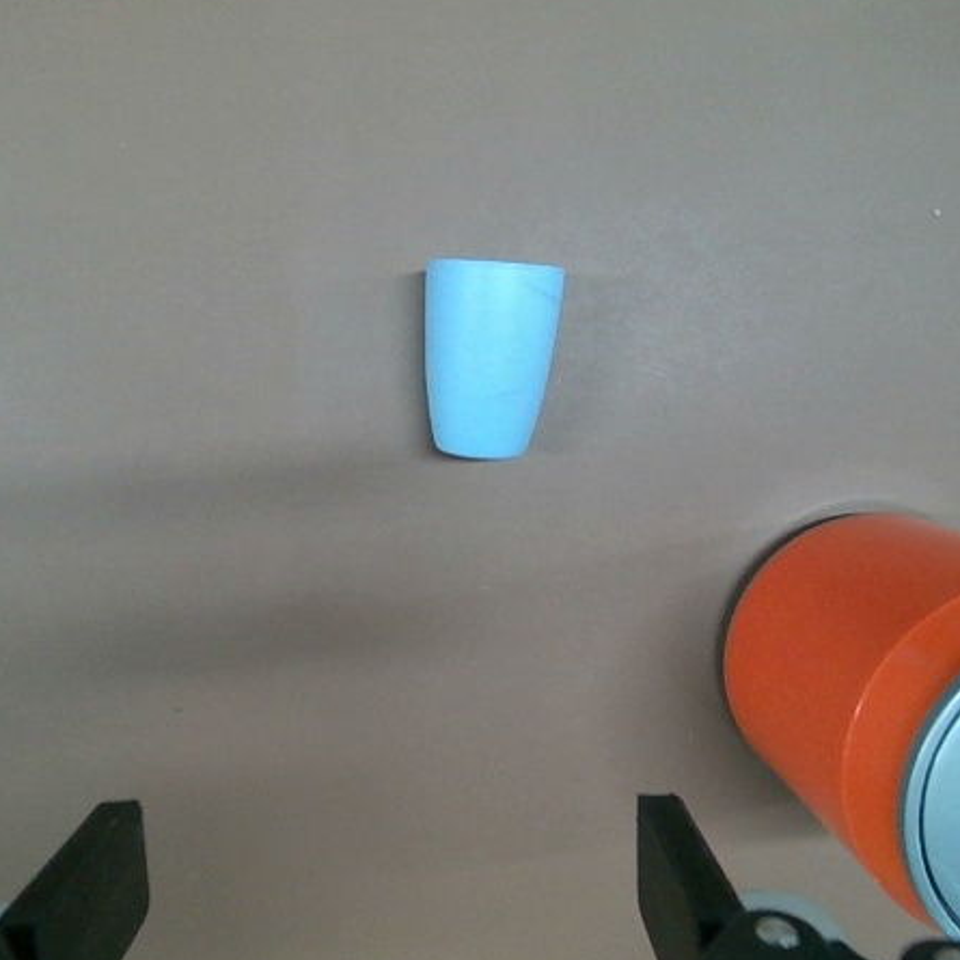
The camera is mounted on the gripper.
Grasp planning: width of the cup? Roughly 7.1 cm.
How long is the cup please? It's 10.7 cm long.
